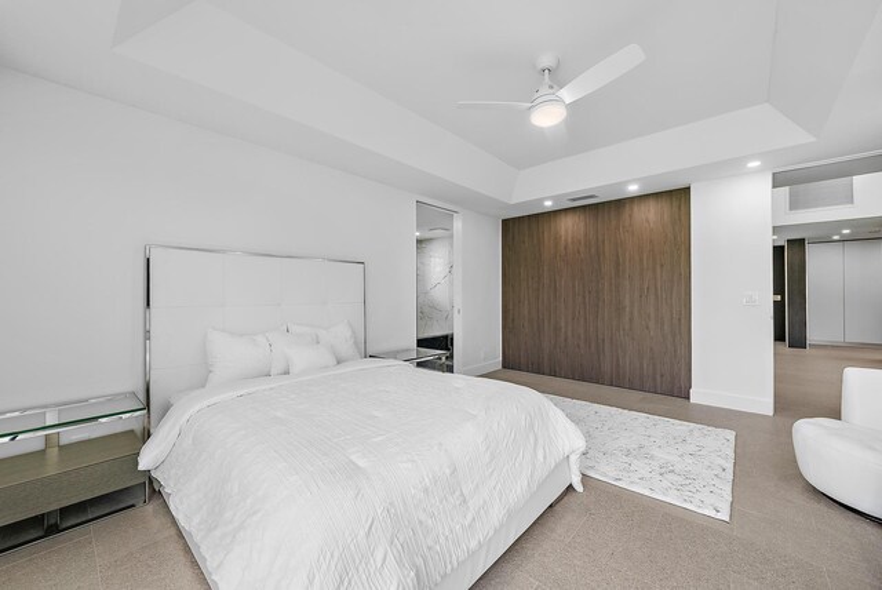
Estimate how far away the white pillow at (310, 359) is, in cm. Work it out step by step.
Opposite edges: (287, 361), (332, 353)
Actual size ≈ 35.9 cm
Size in the image = √((332 - 287)² + (361 - 353)²) = 46 px
Focal length ≈ 360 px
Distance from the camera = focal length × actual size / size in the image = 360 × 35.9 / 46 = 281.0 cm
